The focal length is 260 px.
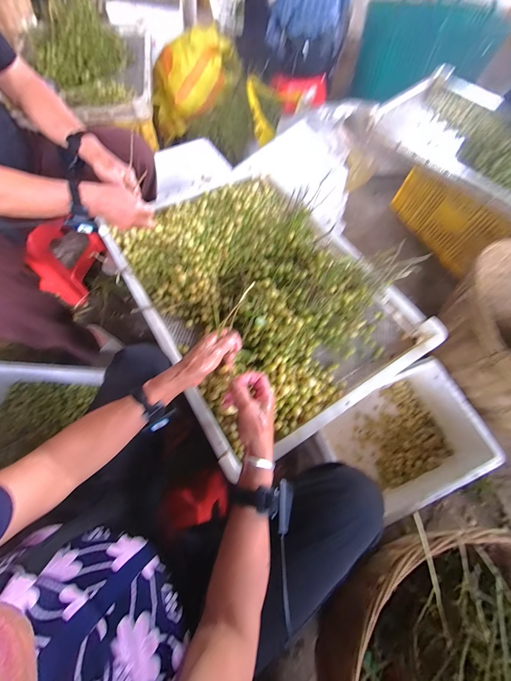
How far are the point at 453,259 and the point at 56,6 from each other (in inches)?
75.93

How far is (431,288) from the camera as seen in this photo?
105.1cm

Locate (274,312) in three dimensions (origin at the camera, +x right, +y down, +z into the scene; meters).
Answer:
(0.043, -0.062, 0.578)

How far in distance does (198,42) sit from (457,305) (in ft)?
5.534

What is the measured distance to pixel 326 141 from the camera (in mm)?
1082

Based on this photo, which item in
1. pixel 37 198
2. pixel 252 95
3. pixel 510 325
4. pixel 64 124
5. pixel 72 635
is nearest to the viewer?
pixel 72 635

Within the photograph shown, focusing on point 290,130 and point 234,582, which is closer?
point 234,582

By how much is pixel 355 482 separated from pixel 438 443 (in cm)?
57.8

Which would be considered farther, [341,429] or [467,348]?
[341,429]

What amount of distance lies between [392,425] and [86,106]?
1.573 metres

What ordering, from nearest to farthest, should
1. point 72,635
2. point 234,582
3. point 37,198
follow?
point 72,635, point 234,582, point 37,198

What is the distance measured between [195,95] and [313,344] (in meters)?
1.562

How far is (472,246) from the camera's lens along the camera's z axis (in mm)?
1026

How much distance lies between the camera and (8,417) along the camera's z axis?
2.559 ft

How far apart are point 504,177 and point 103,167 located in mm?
1217

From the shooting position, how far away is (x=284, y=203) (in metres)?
0.817

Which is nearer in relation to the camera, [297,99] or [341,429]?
[341,429]

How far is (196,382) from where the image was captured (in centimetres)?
44.5

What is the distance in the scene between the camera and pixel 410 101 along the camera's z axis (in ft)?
3.454

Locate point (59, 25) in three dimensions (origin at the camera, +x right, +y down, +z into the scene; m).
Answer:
(-0.786, -1.264, 1.039)

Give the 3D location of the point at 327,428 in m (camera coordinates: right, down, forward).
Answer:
(0.243, 0.298, 0.875)

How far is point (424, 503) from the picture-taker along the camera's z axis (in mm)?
615

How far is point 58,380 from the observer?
2.607 feet
